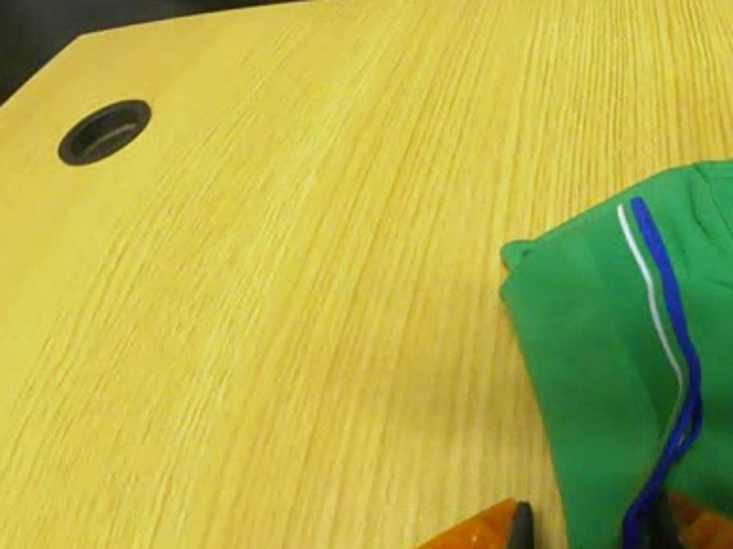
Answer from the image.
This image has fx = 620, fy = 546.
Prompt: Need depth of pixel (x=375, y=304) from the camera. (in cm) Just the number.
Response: 18.3

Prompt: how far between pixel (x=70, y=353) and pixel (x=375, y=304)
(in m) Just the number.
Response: 0.121

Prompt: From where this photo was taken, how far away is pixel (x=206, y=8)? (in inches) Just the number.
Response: 13.5

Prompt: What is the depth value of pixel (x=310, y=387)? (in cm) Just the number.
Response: 17.4

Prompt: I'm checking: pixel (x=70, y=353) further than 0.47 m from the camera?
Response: No

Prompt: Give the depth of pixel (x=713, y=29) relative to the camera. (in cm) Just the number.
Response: 21.3

